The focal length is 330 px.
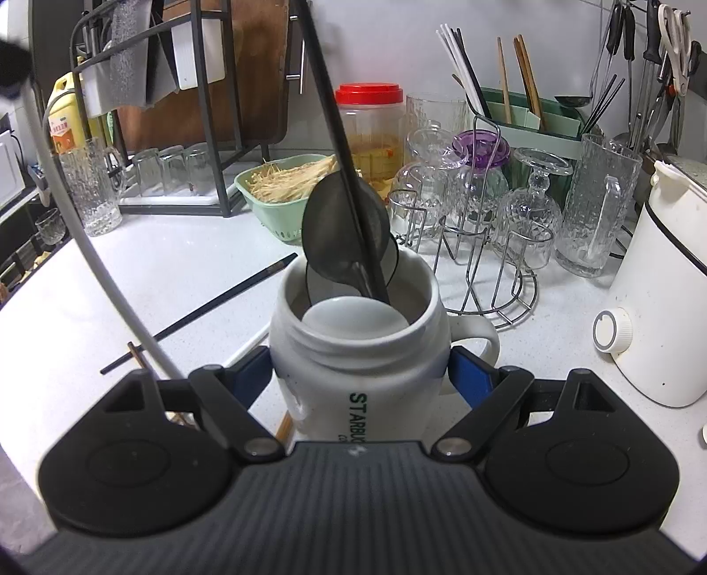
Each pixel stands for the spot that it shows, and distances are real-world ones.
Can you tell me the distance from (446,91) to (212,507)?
19.97 inches

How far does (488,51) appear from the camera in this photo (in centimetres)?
35.9

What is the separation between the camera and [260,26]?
1.212ft

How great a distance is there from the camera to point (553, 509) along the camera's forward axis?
0.035 meters

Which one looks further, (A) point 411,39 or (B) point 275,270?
(A) point 411,39

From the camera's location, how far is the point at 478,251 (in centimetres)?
35.9

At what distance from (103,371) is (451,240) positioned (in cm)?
38.7

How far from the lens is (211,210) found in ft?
1.442

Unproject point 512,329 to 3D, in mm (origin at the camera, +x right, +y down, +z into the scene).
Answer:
(141, 51, 270)

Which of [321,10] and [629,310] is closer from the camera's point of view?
[629,310]

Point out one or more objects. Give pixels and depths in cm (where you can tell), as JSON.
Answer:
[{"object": "white mug", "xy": [358, 350], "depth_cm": 9.9}, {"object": "black chopstick", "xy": [340, 155]}]

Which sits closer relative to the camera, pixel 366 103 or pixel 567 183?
pixel 567 183

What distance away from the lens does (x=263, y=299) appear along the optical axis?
0.307m

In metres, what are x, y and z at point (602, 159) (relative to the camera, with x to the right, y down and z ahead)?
(0.246, -0.114, 0.245)

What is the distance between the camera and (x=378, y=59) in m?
0.408

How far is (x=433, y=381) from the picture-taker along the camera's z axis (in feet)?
0.370

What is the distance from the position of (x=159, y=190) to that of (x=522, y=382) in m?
0.590

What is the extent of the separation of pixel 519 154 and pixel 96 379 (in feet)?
1.465
